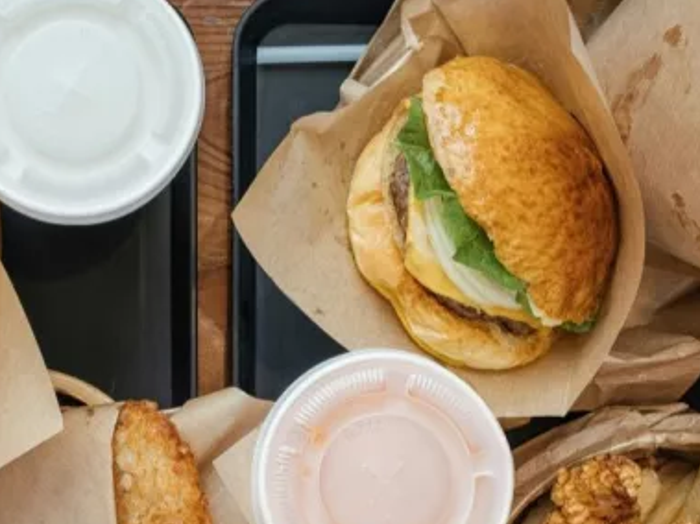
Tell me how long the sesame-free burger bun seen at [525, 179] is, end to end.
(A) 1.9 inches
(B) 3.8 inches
B
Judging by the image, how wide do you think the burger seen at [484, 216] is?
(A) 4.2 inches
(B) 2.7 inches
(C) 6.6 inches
A
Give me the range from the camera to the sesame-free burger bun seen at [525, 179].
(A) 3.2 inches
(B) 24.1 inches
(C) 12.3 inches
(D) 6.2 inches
B
